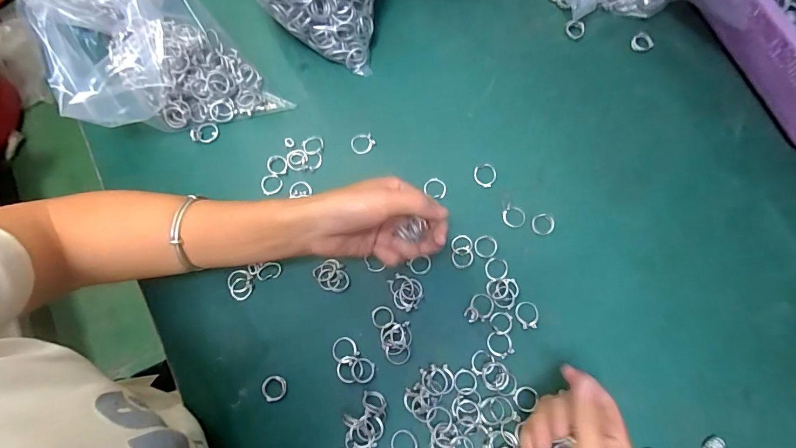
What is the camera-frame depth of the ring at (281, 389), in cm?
33.5
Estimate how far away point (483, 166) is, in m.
0.388
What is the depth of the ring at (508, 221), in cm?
37.7
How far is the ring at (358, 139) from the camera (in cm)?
40.6
